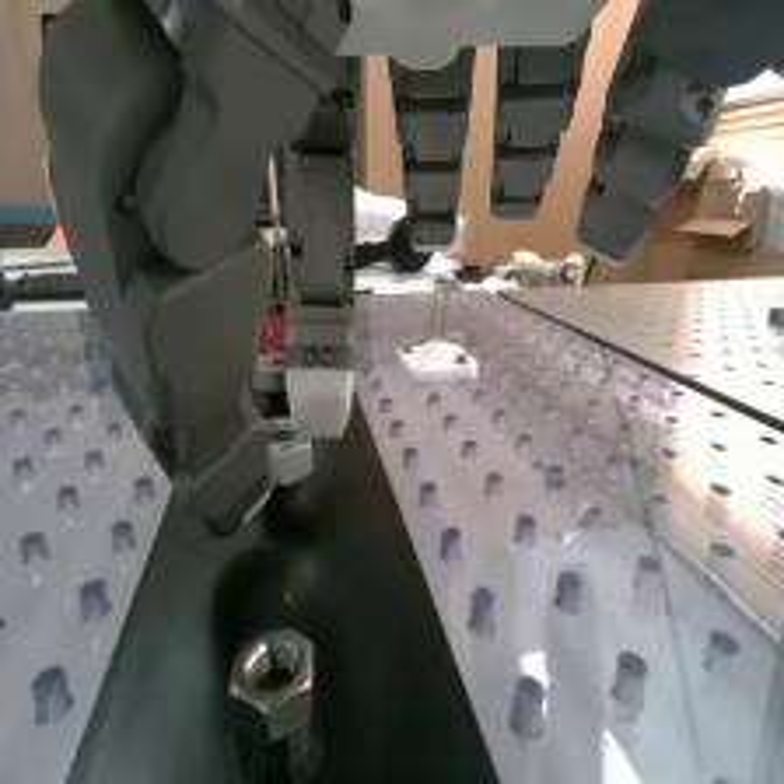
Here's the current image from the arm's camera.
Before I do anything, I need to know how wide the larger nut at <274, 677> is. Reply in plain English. The larger nut at <274, 677>: about 0.013 meters.
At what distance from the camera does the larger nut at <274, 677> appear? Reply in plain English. 0.079 meters, roughly.
